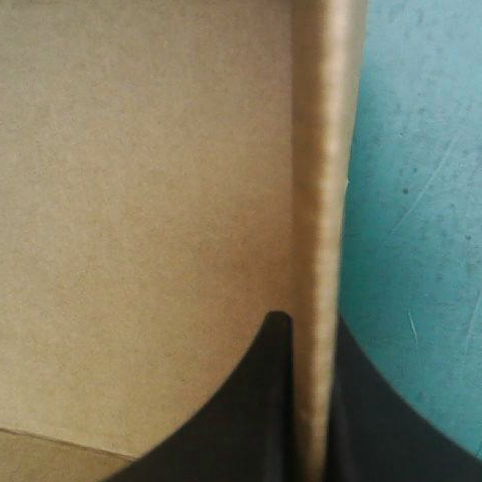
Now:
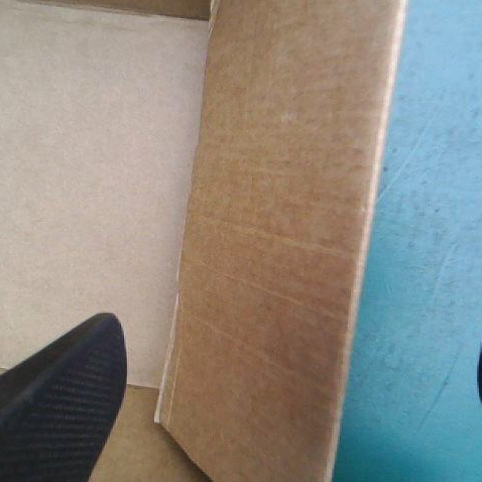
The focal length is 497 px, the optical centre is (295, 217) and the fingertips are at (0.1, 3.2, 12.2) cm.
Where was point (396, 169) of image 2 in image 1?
[418, 191]
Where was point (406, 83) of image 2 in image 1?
[427, 93]
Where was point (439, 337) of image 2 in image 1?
[476, 384]
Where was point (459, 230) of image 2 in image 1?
out of view
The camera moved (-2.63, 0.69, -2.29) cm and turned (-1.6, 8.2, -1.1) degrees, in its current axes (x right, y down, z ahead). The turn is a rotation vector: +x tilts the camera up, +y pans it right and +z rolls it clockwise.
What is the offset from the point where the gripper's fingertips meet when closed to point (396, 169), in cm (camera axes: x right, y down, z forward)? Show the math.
In image 1: (418, 191)
Lens distortion: small
Without the rotation = (418, 191) rotated by (1.6, -8.2, 1.1) degrees = (345, 179)
Shift in x = 345 - 396 = -51 px
Pixels from centre = 345 - 295 = 50 px
Depth = (focal length × move right - pixels from centre × move ahead) / shift = (497 × (-2.63) - 50 × (-2.29)) / (-51) = (-1307.11 - (-114.5)) / (-51) = -1192.61 / (-51) = 23.4 cm
Right of the camera = (x - centre x) × depth / focal length = (396 - 295) × 23.4 / 497 = 4.8 cm
Down from the camera = (y - centre y) × depth / focal length = (169 - 217) × 23.4 / 497 = -2.3 cm
From the fingertips = (right, down, depth) - fingertips = (4.8, -2.3, 23.4) - (0.1, 3.2, 12.2) = (4.7, -5.5, 11.2) cm
Would the fingertips close on that exact spot? no
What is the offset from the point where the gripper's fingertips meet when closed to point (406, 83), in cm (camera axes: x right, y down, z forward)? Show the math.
In image 1: (427, 93)
Lens distortion: small
Without the rotation = (427, 93) rotated by (1.6, -8.2, 1.1) degrees = (356, 84)
Shift in x = 356 - 406 = -50 px
Pixels from centre = 356 - 295 = 61 px
Depth = (focal length × move right - pixels from centre × move ahead) / shift = (497 × (-2.63) - 61 × (-2.29)) / (-50) = (-1307.11 - (-139.69)) / (-50) = -1167.42 / (-50) = 23.3 cm
Right of the camera = (x - centre x) × depth / focal length = (406 - 295) × 23.3 / 497 = 5.2 cm
Down from the camera = (y - centre y) × depth / focal length = (83 - 217) × 23.3 / 497 = -6.3 cm
From the fingertips = (right, down, depth) - fingertips = (5.2, -6.3, 23.3) - (0.1, 3.2, 12.2) = (5.1, -9.5, 11.1) cm
Would the fingertips close on that exact spot? no
